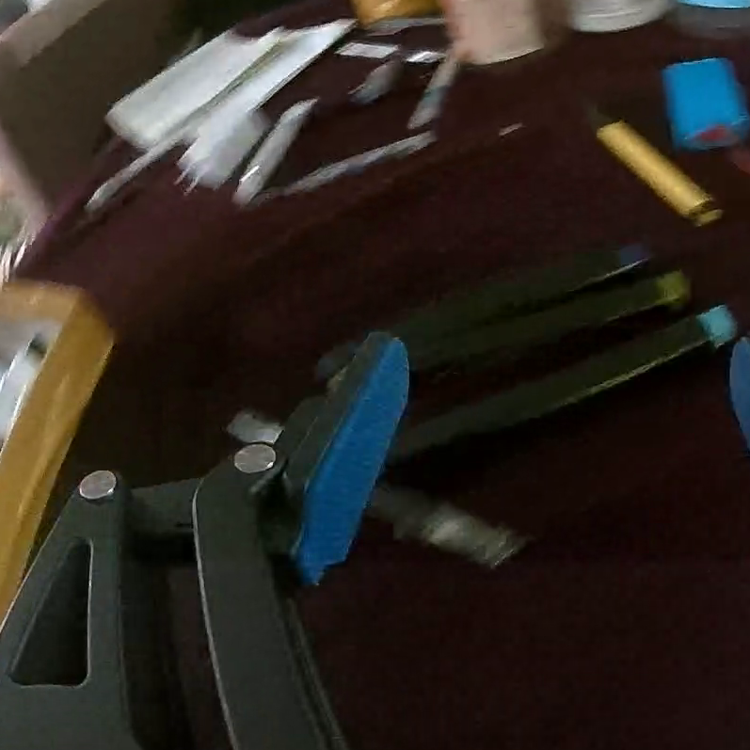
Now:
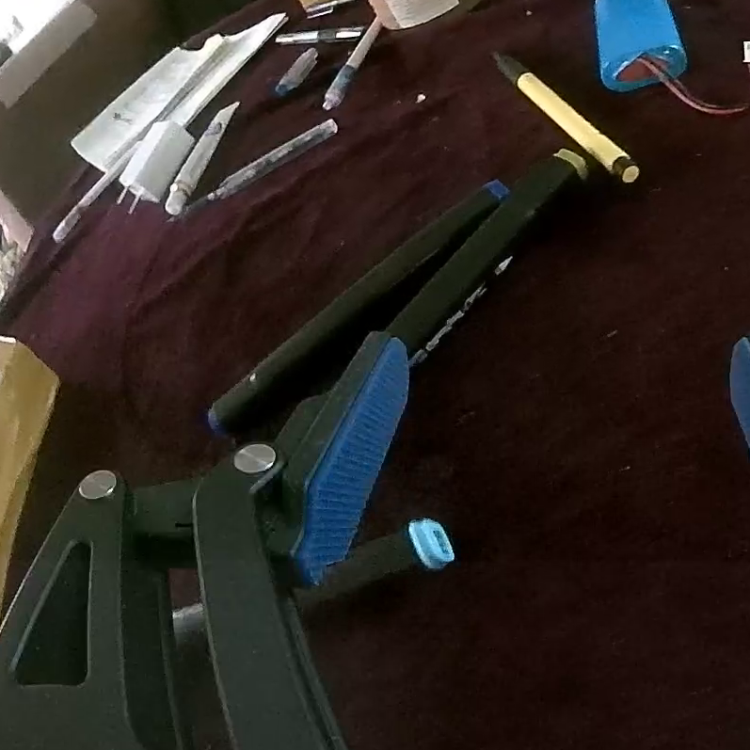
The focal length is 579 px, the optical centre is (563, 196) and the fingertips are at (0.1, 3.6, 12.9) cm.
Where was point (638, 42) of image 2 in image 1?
[714, 112]
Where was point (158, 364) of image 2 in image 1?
[225, 339]
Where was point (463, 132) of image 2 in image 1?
[548, 168]
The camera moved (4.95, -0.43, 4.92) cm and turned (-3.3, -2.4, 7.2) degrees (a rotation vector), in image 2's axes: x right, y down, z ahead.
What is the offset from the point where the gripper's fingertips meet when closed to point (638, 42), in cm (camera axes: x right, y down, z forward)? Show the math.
In image 1: (714, 112)
Lens distortion: small
Corrected for the turn = (714, 112) rotated by (3.3, 2.4, -7.2) degrees = (728, 56)
Parallax in x = 728 - 638 = 90 px
Pixels from centre = 728 - 563 = 165 px
Depth = (focal length · move right - pixels from centre · move ahead) / parallax = (579 · 4.95 - 165 · 4.92) / 90 = (2866.05 - 811.8) / 90 = 2054.25 / 90 = 22.8 cm
Right of the camera ≈ 3.1 cm
Down from the camera ≈ -6.3 cm
From the fingertips = (right, down, depth) - fingertips = (3.1, -6.3, 22.8) - (0.1, 3.6, 12.9) = (3.0, -9.9, 9.9) cm
Would the fingertips close on that exact spot? no
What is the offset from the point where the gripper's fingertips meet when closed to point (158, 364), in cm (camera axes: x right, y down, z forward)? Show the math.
In image 1: (225, 339)
Lens distortion: too large to triangulate
Depth by eye ≈ 22.4 cm
Right of the camera ≈ -19.8 cm
Down from the camera ≈ 8.2 cm
From the fingertips = (right, down, depth) - fingertips = (-19.8, 8.2, 22.4) - (0.1, 3.6, 12.9) = (-19.9, 4.6, 9.5) cm
Would the fingertips close on that exact spot? no
